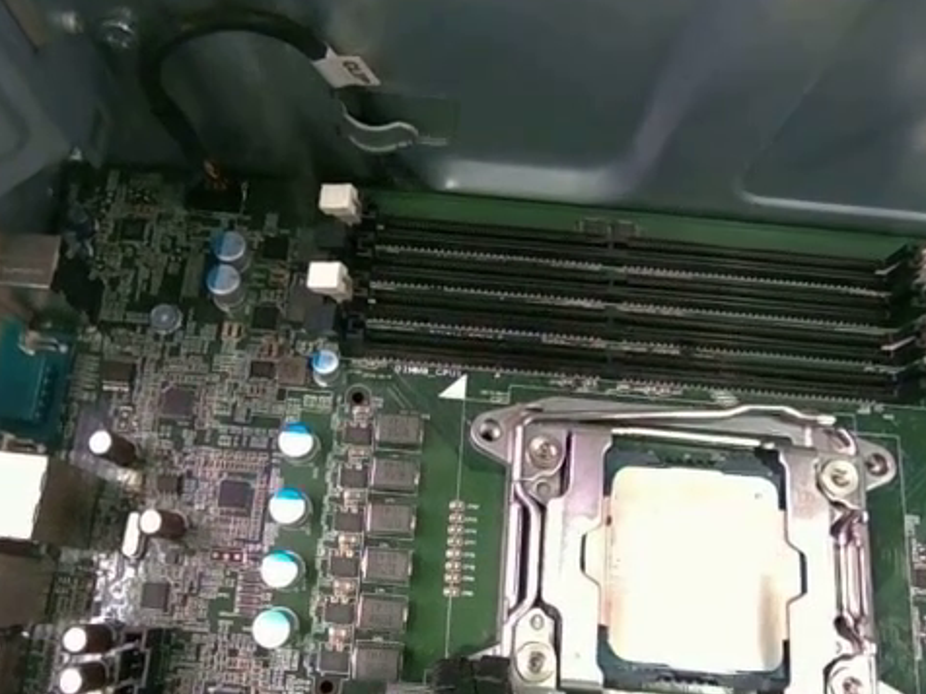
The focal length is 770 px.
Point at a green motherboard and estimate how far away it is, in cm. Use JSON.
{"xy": [203, 393], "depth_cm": 18.8}
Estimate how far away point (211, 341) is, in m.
0.19
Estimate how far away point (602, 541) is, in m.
0.17
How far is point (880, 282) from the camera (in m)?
0.20
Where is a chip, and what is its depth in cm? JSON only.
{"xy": [384, 564], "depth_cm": 17.2}
